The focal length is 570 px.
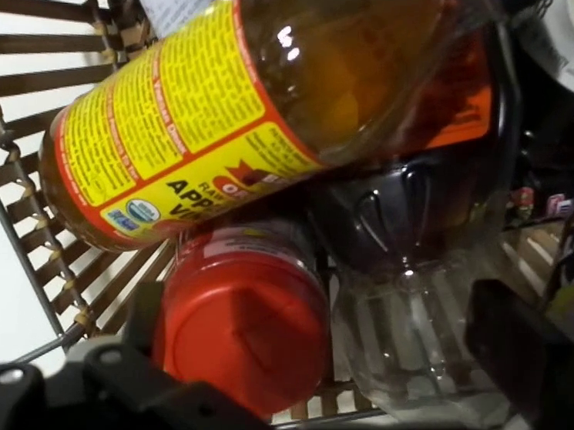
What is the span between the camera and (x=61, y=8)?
0.246 meters

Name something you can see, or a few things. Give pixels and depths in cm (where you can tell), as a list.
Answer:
- clear plastic bottle (410, 335)
- yellow-labelled bottle (179, 114): 18.0 cm

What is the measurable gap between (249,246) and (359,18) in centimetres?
9.3

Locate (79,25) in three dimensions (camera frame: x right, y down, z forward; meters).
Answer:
(-0.100, -0.092, 0.266)

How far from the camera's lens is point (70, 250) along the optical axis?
0.245 metres

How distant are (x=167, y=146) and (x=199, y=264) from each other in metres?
0.049

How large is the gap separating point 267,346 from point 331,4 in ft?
0.379

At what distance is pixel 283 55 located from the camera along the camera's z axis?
16.4 cm

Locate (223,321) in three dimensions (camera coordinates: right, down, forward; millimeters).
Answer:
(-23, 38, 198)

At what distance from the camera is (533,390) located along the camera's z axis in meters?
0.136

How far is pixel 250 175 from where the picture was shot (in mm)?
187

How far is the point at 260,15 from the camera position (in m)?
0.167

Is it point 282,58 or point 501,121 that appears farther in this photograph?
point 501,121

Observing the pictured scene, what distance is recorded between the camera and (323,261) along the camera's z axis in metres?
0.256

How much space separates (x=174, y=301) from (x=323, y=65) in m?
0.097

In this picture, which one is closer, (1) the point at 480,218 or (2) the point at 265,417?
(2) the point at 265,417

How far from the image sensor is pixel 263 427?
87 millimetres
